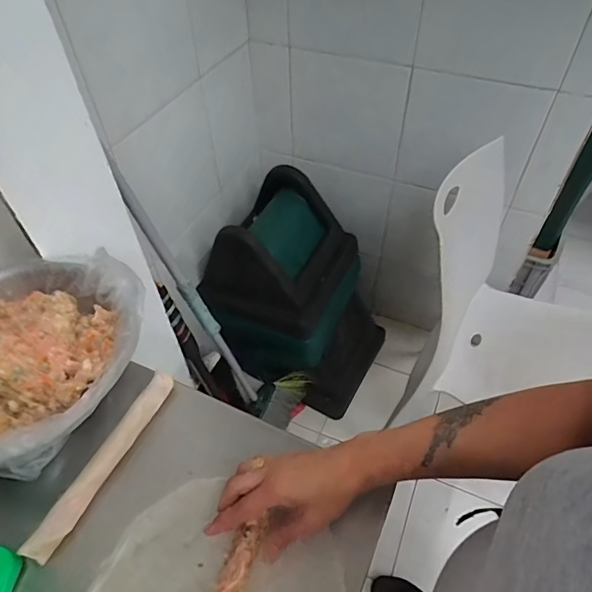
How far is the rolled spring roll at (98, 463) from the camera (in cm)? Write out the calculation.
Edges: (171, 377), (30, 559)
Real span: about 23.9 cm
Span in pixels = sqrt((171 - 30)^2 + (559 - 377)^2) = 230 px
Focal length: about 460 px
Depth = focal length * real span / span in pixels = 460 * 23.9 / 230 = 47.8 cm
